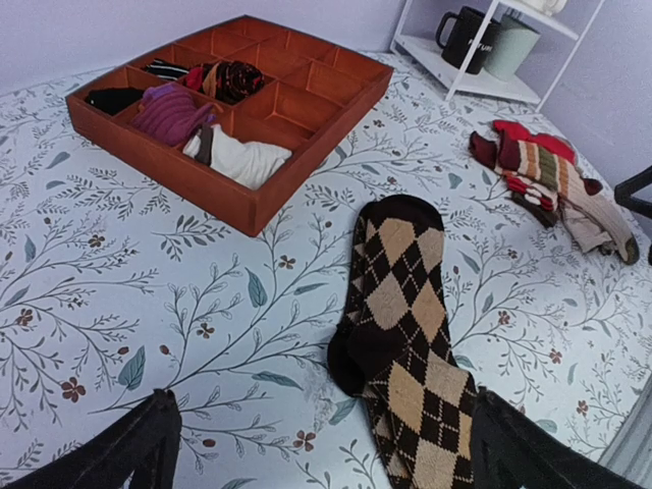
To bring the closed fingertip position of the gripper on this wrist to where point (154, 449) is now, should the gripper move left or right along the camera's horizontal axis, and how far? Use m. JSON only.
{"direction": "left", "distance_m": 0.049}

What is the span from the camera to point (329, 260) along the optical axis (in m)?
0.293

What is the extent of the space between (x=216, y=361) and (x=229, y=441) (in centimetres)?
5.7

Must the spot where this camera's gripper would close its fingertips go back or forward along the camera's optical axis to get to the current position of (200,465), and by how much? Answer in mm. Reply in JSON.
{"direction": "forward", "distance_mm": 85}

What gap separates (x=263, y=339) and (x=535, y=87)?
2.783 feet

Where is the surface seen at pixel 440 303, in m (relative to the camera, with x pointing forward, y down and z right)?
(0.278, 0.054, 0.099)

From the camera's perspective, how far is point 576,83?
0.591 meters

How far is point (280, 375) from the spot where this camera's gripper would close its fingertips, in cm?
14.3

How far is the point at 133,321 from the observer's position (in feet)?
0.737

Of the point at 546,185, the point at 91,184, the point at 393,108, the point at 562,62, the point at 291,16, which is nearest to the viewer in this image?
the point at 91,184

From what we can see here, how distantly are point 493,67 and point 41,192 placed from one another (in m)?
0.778

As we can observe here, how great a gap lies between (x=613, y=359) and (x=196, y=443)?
0.431m

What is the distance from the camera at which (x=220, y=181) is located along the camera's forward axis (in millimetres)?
257

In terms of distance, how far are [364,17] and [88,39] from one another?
48.4cm

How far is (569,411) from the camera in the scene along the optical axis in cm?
24.4

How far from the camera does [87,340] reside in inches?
8.09

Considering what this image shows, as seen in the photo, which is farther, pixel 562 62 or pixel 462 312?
pixel 562 62

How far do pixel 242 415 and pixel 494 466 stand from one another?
6.76 inches

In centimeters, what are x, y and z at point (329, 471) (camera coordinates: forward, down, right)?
(19.3, 15.1, 0.4)

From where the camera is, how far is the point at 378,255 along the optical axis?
11.36 inches

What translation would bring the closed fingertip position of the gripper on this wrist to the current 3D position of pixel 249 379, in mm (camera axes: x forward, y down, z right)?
(127, 44, -51)

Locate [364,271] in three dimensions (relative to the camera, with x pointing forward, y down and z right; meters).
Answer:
(0.285, 0.026, 0.034)

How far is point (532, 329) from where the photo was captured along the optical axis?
0.957ft

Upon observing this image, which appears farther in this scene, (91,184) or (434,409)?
(91,184)

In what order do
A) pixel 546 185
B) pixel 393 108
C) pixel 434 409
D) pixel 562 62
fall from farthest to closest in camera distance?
pixel 562 62, pixel 393 108, pixel 546 185, pixel 434 409

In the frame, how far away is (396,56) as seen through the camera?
0.617 m

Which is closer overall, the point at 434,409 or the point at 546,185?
the point at 434,409
